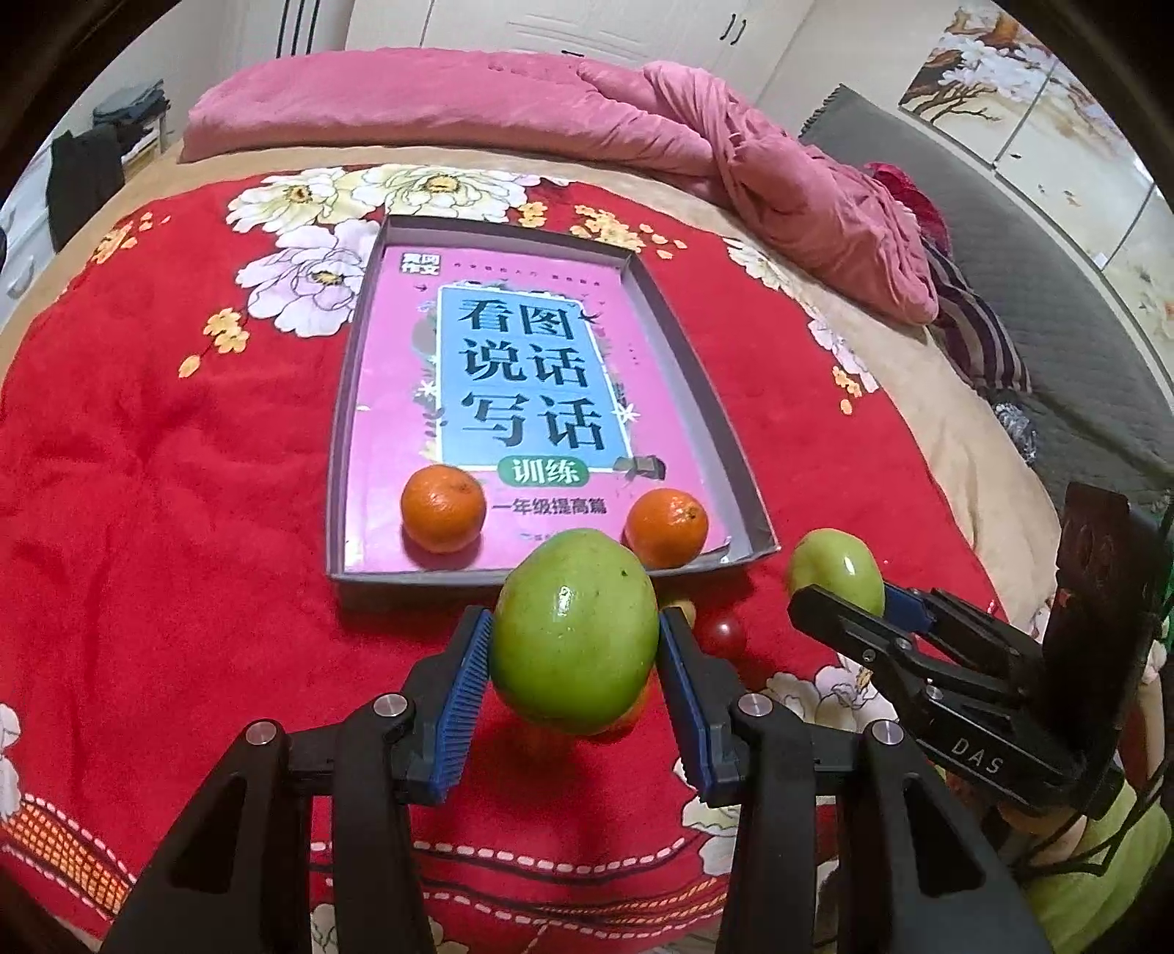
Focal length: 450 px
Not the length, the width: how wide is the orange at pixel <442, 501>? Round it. 4 cm
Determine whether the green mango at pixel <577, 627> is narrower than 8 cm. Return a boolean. true
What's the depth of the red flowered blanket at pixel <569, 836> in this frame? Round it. 16 cm, roughly.
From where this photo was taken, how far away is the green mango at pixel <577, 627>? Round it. The depth is 10 cm.
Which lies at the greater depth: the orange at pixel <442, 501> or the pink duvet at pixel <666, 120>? The pink duvet, by depth.
